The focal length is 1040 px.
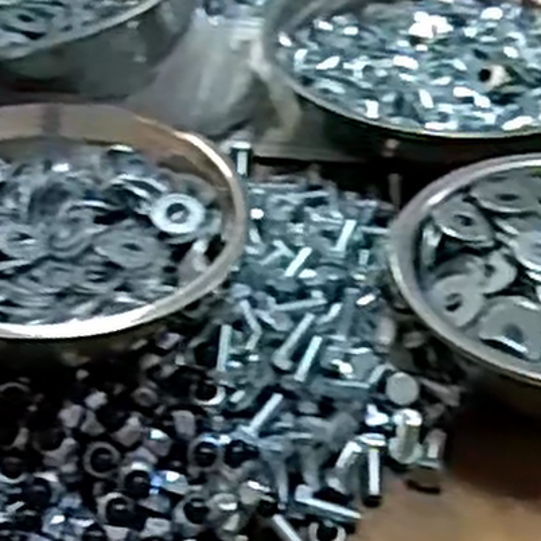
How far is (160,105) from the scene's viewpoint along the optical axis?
635 millimetres

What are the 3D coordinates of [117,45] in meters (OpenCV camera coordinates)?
(-0.087, -0.127, 0.595)

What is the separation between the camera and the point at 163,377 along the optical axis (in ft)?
1.564

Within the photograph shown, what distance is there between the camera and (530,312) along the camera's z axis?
50.6cm

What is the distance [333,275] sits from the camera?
1.807 feet

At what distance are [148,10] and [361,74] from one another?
15.2cm

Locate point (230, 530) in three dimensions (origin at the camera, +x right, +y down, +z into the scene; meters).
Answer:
(-0.018, 0.117, 0.457)

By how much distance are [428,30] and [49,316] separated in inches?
16.35

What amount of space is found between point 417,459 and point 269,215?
175 mm

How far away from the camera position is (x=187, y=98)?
25.61 inches

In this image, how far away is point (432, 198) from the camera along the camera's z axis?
22.23 inches

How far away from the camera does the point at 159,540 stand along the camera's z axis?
44.2 centimetres

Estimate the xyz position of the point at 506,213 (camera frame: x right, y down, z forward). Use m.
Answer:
(0.120, -0.028, 0.554)

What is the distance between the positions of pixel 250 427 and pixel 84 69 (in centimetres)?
23.4

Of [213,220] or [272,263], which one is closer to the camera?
[213,220]

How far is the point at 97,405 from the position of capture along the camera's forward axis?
0.459 meters

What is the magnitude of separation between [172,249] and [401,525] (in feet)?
0.545

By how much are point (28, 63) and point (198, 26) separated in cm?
15.1

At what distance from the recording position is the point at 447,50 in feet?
2.395
